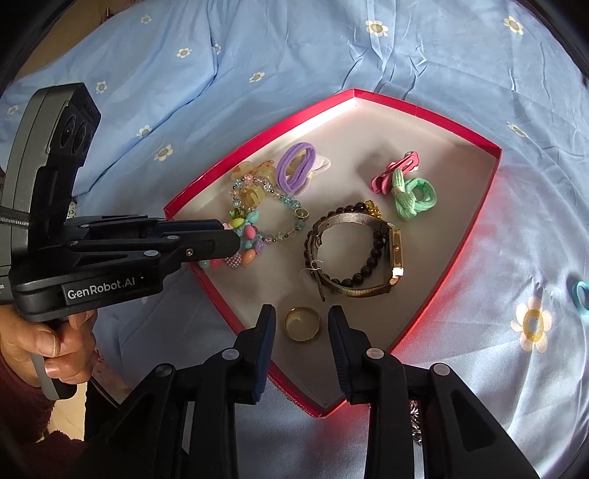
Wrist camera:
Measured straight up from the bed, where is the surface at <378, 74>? ~0.9 inches
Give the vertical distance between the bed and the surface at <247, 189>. ~0.9 inches
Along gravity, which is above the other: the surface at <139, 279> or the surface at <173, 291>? the surface at <139, 279>
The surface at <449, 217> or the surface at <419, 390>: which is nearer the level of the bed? the surface at <449, 217>
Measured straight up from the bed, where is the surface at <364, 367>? ~1.8 inches
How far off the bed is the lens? ~5.1 inches
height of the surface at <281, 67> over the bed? ~1.6 inches
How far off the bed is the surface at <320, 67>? ~1.3 inches
